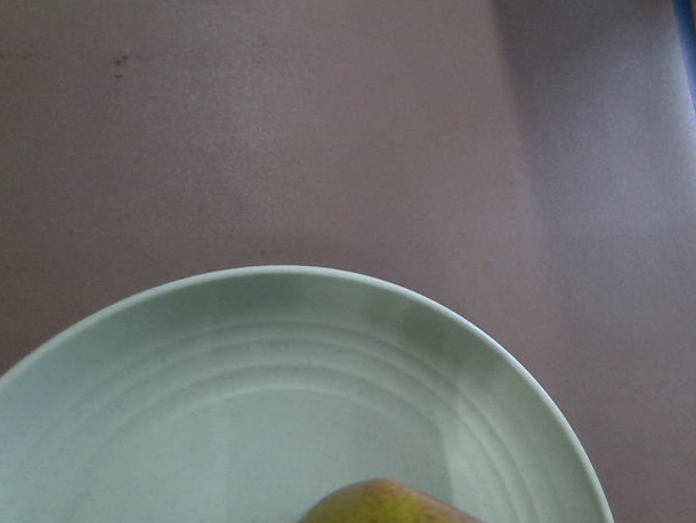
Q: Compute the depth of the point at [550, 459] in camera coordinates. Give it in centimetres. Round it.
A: 19
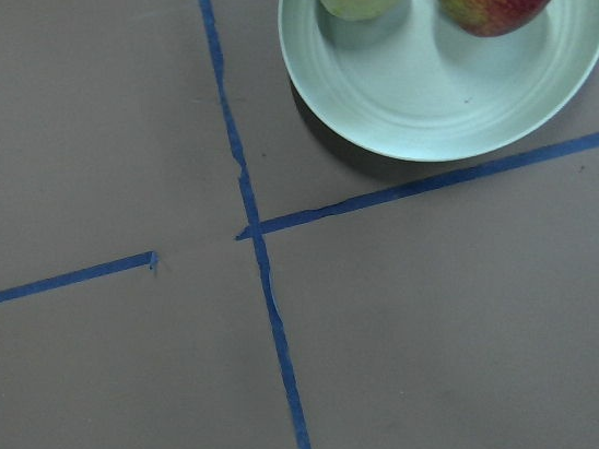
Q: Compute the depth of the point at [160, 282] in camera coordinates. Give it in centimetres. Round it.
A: 42
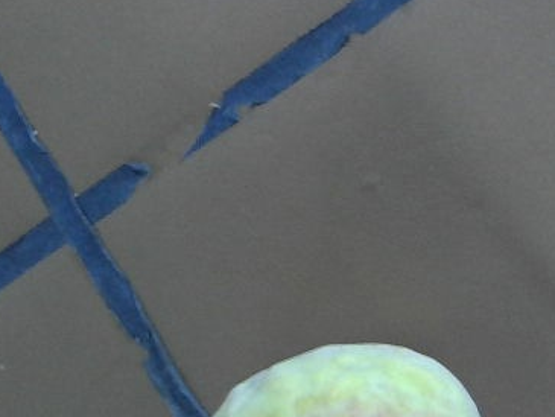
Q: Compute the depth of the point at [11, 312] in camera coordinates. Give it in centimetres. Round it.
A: 22
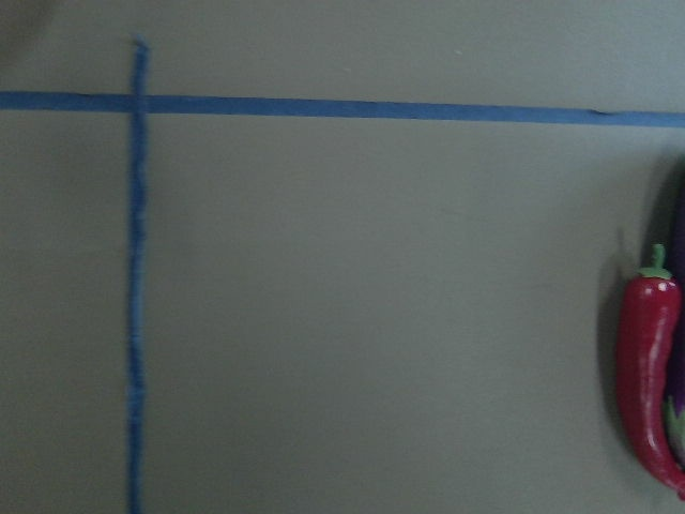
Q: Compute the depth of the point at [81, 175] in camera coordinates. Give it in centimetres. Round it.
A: 28
